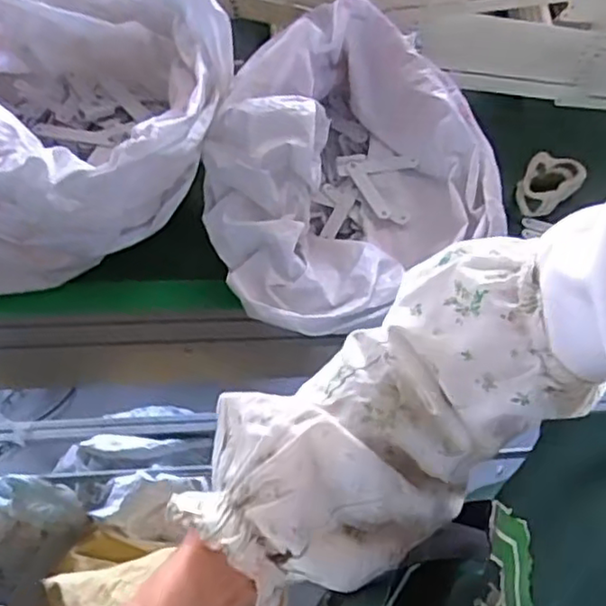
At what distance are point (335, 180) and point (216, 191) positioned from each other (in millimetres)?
167

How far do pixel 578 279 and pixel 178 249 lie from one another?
25.41 inches

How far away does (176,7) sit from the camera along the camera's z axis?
2.477 feet

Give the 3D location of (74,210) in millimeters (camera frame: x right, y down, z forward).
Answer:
(-203, -82, 576)

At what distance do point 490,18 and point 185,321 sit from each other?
0.549 metres

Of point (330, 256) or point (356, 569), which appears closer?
point (356, 569)

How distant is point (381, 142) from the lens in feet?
2.593

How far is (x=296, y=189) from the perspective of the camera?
642 mm

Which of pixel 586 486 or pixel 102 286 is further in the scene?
pixel 102 286

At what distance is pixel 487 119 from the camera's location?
994mm

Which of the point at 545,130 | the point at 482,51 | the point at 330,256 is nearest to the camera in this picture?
the point at 330,256

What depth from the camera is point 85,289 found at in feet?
2.262

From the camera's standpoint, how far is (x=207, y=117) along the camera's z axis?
64.9 cm

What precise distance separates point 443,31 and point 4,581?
49.50 inches

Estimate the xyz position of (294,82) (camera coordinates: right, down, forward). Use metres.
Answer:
(-0.009, -0.236, 0.700)

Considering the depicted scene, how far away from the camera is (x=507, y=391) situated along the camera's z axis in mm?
299

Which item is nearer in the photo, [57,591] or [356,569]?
[356,569]

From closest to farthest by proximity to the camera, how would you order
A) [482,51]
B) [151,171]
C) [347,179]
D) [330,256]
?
[151,171] < [330,256] < [347,179] < [482,51]

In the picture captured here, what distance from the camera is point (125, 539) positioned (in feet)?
4.076

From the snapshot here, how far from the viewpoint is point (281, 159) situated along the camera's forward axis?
62.9 cm

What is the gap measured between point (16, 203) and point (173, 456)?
0.865m

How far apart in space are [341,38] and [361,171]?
163 millimetres

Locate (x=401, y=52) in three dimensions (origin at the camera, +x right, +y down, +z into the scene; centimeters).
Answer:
(11.4, -28.9, 75.6)
